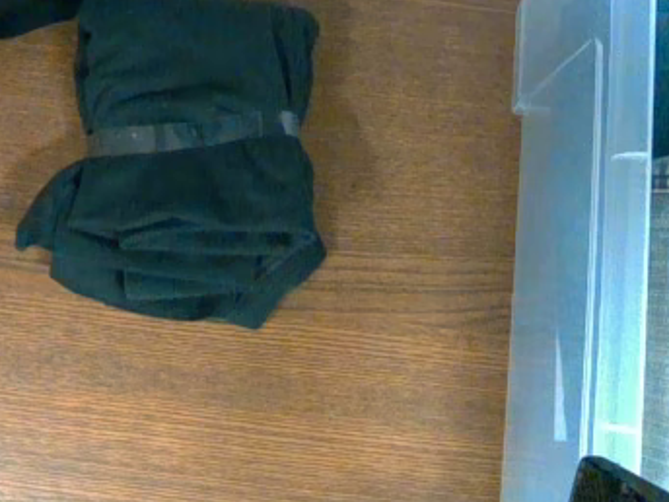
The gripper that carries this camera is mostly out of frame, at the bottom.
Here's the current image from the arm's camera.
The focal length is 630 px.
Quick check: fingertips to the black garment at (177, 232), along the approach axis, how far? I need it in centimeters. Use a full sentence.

The forward offset of the black garment at (177, 232) from the gripper's fingertips along the gripper's pointing direction is 19.2 cm.

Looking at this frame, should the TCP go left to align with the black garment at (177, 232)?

yes

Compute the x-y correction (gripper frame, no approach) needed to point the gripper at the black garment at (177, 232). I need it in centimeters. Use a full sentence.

Aligning the claw with the black garment at (177, 232) in the tool frame takes 4.0 cm left and 3.7 cm down.

